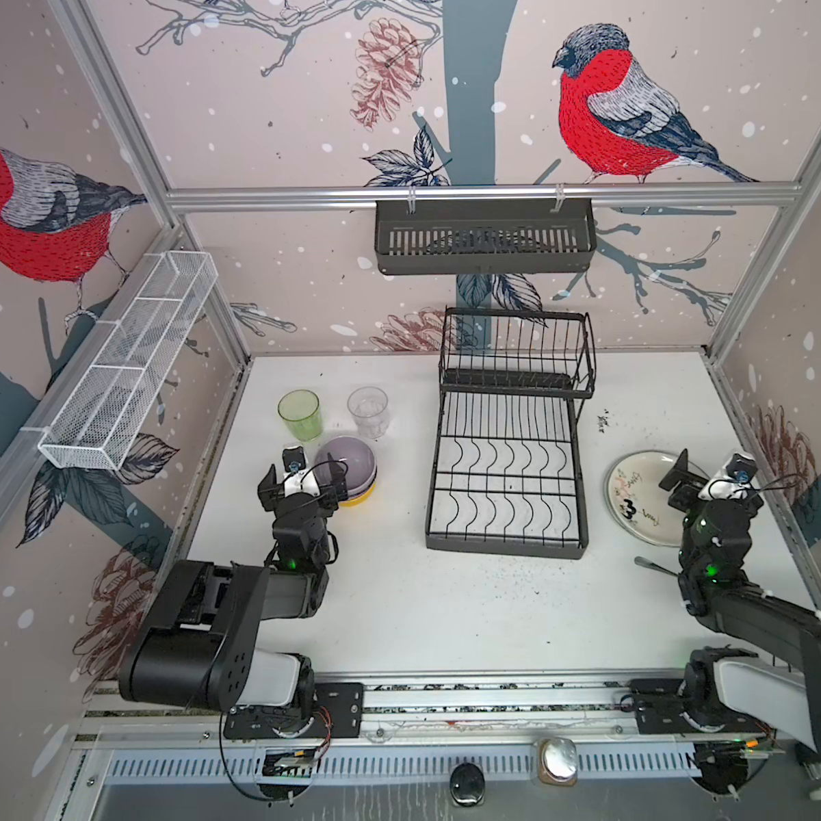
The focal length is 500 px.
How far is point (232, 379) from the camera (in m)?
1.255
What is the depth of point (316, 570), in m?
0.708
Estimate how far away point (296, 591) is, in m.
0.634
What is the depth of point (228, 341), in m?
1.206
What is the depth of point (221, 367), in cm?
120.5
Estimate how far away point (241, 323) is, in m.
1.205
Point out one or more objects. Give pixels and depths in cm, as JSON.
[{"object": "clear glass cup", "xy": [368, 407], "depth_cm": 109.1}, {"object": "green glass cup", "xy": [300, 410], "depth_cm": 101.9}]
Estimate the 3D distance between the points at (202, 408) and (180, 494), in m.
0.217
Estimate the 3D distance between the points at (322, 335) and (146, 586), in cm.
64.4
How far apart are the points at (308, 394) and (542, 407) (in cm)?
50.4
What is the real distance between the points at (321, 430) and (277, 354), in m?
0.312
